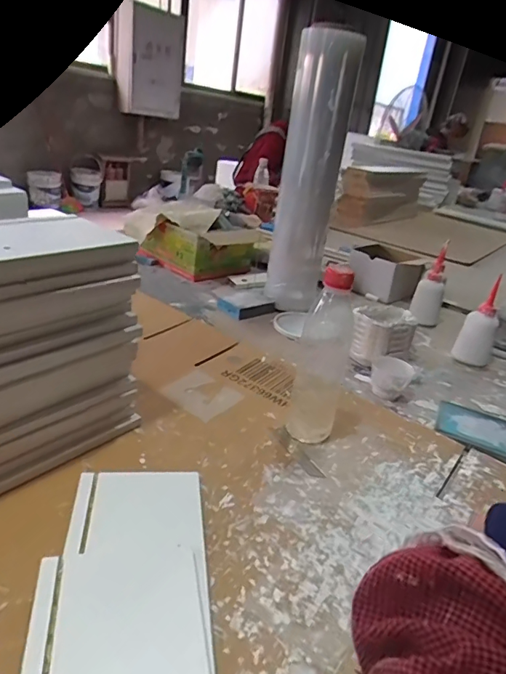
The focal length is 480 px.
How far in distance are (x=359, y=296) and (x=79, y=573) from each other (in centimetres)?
88.3

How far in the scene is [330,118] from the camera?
32.41 inches

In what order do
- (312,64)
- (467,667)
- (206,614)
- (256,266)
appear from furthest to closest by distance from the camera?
(256,266), (312,64), (206,614), (467,667)

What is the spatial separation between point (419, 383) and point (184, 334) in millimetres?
413

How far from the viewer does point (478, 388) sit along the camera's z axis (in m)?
0.807

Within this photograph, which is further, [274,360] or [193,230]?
[193,230]

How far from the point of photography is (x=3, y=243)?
1.423 ft

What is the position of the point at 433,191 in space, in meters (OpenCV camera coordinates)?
(0.923, -0.745, 2.449)

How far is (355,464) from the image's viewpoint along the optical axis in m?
0.575

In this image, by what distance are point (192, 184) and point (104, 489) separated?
4.323 ft

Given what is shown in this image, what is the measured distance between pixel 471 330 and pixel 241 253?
54.2 centimetres

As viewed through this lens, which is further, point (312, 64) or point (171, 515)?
point (312, 64)

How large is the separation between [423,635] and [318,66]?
2.680ft

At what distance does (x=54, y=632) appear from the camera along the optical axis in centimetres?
33.5

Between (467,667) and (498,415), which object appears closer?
(467,667)

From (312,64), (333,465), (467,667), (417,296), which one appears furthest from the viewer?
(417,296)

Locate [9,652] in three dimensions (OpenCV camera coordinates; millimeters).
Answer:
(-173, 224, 340)

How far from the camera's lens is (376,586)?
11.04 inches

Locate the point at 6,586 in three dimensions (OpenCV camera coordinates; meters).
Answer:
(-0.197, 0.200, 0.384)

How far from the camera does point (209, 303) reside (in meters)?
0.983

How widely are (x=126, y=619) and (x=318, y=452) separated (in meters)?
0.299

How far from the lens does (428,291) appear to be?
3.333 feet

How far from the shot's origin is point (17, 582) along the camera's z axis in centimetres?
38.8
